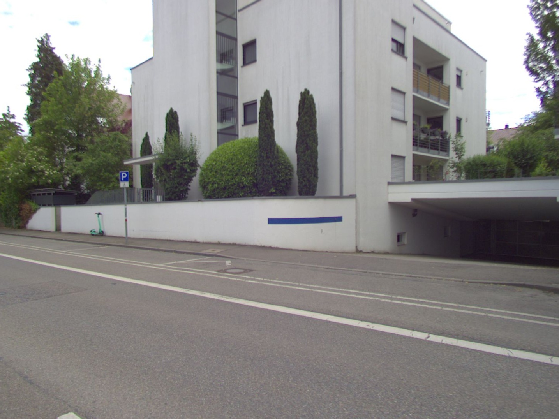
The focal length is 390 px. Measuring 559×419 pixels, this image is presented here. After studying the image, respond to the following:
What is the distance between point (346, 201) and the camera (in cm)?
1463

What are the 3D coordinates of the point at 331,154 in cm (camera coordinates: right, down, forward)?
(207, -214, 1577)

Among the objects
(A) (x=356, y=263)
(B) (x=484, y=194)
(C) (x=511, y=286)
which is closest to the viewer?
(C) (x=511, y=286)

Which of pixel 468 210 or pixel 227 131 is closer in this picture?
pixel 468 210

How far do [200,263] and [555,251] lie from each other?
21820mm

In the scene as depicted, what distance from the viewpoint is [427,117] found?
23994 millimetres

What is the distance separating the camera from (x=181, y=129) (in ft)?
64.2

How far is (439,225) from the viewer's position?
2110 cm

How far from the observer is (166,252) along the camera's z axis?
13487 mm

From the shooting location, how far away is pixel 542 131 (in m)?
33.5

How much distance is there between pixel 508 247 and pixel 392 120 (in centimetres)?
1325

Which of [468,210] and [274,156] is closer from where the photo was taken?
[274,156]

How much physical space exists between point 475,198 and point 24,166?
26774 mm

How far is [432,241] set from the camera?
67.0 feet

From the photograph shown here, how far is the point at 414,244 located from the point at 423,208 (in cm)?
190

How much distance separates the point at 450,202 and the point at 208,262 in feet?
34.4

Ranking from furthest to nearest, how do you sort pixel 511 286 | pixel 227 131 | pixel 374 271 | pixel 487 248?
pixel 487 248 > pixel 227 131 > pixel 374 271 > pixel 511 286

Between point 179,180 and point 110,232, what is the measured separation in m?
5.42

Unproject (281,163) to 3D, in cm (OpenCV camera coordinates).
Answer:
(4, -181, 1566)

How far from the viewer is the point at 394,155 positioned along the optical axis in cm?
1761

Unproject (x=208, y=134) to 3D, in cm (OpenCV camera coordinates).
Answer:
(-333, -343, 1810)

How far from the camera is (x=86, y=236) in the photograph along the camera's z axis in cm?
2023

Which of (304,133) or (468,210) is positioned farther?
(468,210)
